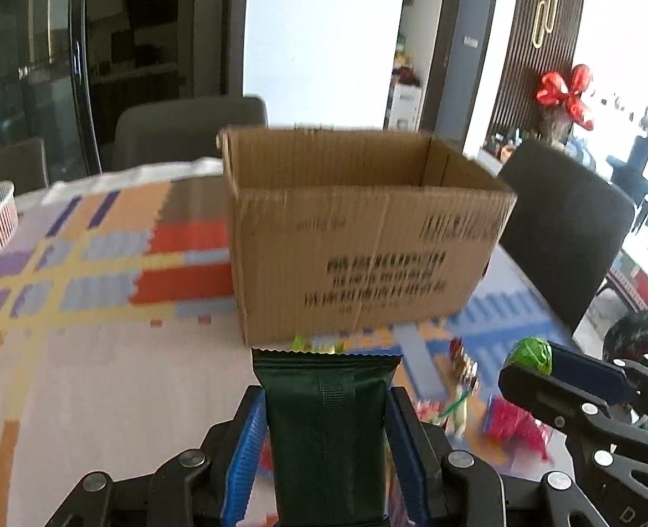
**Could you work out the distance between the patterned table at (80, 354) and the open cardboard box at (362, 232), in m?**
0.284 metres

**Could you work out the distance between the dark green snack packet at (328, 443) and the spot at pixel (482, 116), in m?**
2.778 metres

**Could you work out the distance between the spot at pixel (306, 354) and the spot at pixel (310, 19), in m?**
1.375 metres

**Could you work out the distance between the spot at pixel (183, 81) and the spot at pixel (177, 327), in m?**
1.520 metres

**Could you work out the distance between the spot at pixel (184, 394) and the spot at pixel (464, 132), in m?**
2.910 metres

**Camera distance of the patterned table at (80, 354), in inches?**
10.2 inches

